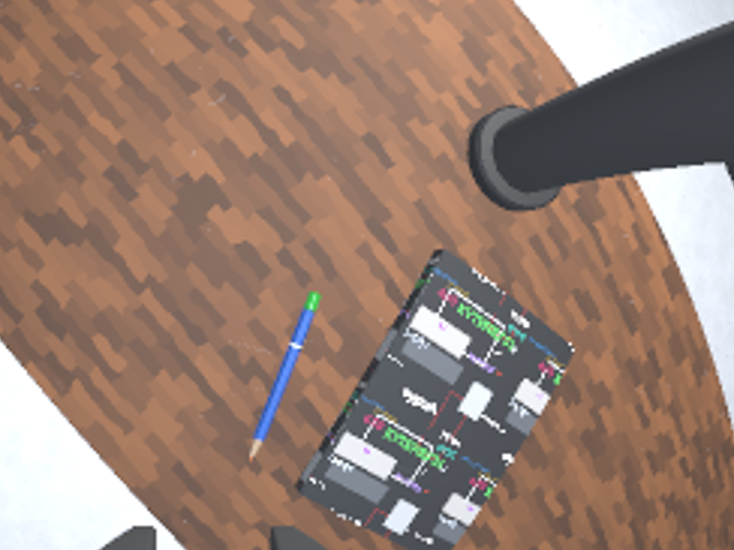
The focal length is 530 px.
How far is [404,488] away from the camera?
0.41 metres

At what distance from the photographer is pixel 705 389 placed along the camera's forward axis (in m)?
0.52

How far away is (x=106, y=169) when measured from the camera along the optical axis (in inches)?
14.57

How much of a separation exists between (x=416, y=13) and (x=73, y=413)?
0.45 metres

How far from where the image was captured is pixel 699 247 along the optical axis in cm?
141.8

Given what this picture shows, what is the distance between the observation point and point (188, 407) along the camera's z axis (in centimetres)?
38.4

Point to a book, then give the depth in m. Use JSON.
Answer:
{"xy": [437, 410], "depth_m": 0.414}

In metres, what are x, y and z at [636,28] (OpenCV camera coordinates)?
(0.845, -0.759, 1.375)

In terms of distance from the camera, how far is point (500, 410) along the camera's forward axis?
428 mm

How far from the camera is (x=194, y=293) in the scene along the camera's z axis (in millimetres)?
386

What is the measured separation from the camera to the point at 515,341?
43.1 cm

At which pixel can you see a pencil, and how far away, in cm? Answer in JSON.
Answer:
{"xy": [284, 371], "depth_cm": 39.4}

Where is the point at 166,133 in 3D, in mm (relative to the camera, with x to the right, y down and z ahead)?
(-148, -115, 382)
